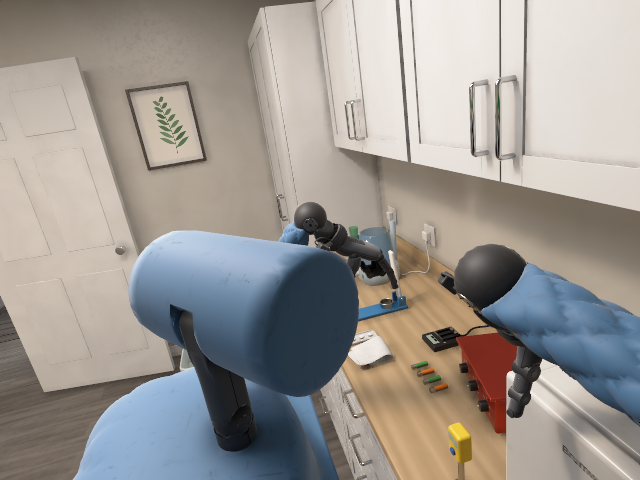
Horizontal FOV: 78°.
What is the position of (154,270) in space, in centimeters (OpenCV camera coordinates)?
(-14.9, 2.7, 35.7)

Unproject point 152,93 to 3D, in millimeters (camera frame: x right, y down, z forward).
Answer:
(-1038, -908, 2462)

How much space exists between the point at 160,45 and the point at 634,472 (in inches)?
109.06

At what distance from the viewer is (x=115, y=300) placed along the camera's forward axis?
2.587 metres

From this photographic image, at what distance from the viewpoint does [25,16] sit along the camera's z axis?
2214 mm

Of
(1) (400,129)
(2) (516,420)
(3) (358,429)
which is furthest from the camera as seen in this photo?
(3) (358,429)

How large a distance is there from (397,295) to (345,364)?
381 millimetres

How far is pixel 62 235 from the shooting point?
243.1cm

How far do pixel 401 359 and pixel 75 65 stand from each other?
2.257 meters

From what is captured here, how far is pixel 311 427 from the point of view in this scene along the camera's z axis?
48.6 centimetres

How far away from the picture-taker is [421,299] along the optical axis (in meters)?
1.504

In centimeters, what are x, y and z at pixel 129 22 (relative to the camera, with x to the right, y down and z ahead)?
(-112.2, -128.0, 233.8)

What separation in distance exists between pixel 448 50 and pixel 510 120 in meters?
0.266

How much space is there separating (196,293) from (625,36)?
627 millimetres

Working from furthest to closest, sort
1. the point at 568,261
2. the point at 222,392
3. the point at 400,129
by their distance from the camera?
the point at 400,129 > the point at 568,261 > the point at 222,392

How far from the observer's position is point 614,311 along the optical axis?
30.2 centimetres

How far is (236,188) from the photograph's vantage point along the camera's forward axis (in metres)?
2.753

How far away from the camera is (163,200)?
266.0 centimetres

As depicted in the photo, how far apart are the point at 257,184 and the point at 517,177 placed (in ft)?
7.176

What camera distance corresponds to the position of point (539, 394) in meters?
0.534

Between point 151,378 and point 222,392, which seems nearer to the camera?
point 222,392

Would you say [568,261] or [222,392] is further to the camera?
[568,261]

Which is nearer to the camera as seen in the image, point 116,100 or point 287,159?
point 287,159
